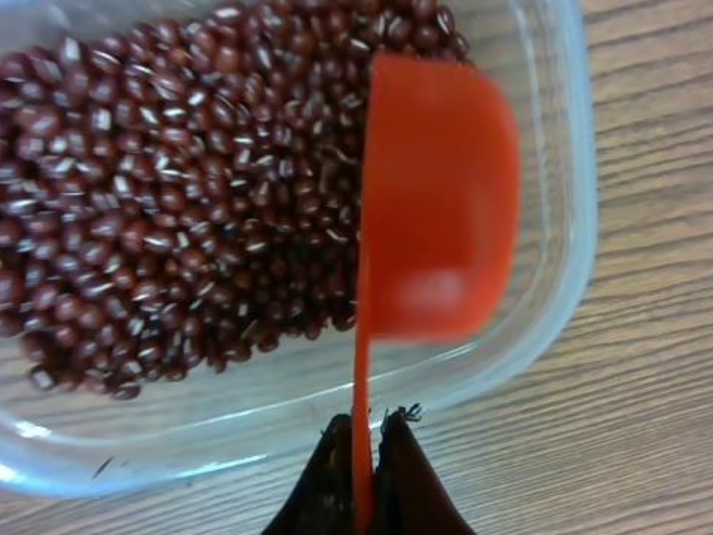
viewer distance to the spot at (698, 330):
0.209 metres.
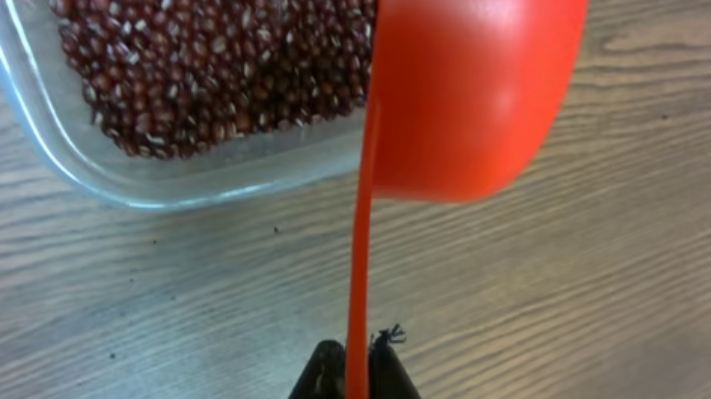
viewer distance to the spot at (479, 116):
0.100 metres.
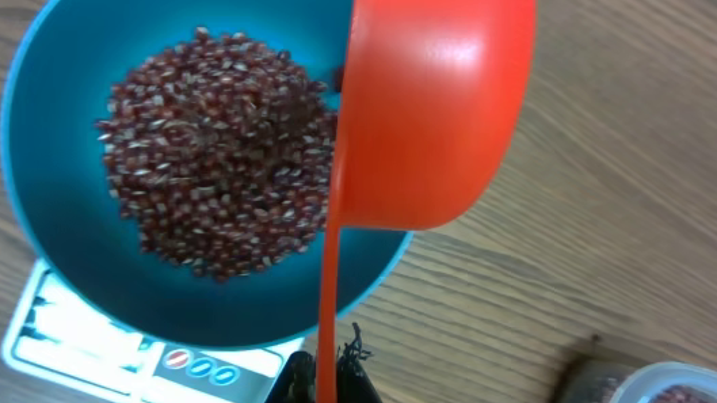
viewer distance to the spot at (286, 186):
0.226 metres.
